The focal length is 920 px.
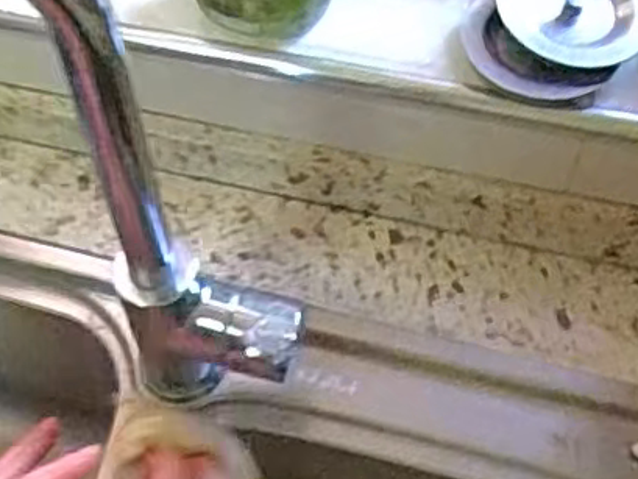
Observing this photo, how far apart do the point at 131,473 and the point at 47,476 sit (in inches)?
2.32

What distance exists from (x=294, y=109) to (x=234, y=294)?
127 millimetres

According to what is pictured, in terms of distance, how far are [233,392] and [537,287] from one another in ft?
0.620

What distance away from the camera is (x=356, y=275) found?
561mm

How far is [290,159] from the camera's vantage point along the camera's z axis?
0.560 meters

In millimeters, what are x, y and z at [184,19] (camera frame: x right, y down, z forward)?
(-78, -128, 518)

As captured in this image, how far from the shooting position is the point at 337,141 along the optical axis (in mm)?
554

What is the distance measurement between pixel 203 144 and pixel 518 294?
0.209 m

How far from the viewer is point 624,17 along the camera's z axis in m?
0.489

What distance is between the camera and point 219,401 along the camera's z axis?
0.529 metres

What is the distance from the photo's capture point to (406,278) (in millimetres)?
561

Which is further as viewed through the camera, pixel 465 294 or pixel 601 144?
pixel 465 294

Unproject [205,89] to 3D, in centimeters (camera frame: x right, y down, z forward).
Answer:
(-6.9, -9.1, 54.5)

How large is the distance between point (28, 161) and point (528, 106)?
330 mm

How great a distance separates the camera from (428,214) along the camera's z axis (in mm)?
569

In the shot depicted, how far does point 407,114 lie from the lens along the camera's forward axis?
20.66 inches

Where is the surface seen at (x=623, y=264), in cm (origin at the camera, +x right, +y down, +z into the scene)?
(17.9, 1.3, 55.8)

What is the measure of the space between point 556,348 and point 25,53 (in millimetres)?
364

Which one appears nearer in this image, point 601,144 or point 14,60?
point 601,144

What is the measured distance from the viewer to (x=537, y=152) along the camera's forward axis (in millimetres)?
518
